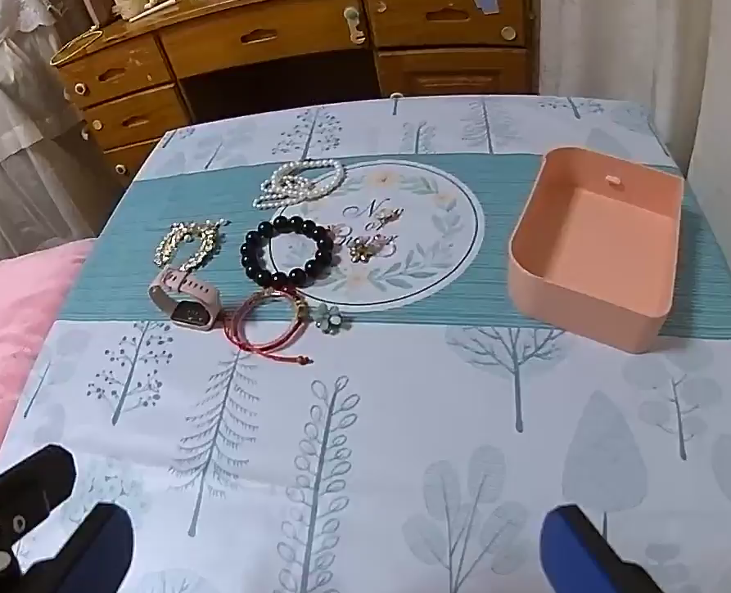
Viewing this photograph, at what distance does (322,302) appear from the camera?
0.41 m

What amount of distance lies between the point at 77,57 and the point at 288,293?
1136 millimetres

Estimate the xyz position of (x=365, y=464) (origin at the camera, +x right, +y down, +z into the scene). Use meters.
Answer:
(0.001, 0.111, 0.317)

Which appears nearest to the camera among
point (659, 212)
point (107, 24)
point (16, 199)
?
point (659, 212)

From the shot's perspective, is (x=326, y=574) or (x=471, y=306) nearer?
(x=326, y=574)

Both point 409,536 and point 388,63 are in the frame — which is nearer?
point 409,536

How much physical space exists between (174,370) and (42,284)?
51.3 centimetres

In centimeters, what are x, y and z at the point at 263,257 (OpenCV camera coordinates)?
(-9.5, -3.8, 46.4)

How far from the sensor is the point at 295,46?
1043 mm

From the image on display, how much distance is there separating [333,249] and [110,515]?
0.37 metres

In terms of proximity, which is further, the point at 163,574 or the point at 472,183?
the point at 472,183

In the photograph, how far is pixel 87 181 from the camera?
1.37 meters

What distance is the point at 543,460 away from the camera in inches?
11.75

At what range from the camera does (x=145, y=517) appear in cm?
31.2

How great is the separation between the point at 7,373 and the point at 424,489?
674 millimetres

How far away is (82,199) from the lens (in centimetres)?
136.0

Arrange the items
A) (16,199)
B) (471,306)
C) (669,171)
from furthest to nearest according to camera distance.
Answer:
(16,199), (669,171), (471,306)

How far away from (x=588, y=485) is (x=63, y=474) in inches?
11.48

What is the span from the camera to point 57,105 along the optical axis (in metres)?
1.21

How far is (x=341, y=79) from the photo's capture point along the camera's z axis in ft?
3.77

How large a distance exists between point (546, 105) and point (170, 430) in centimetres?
56.1

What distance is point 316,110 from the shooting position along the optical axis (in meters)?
0.64

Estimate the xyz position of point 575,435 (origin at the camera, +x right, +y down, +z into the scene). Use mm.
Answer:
(142, 89, 306)
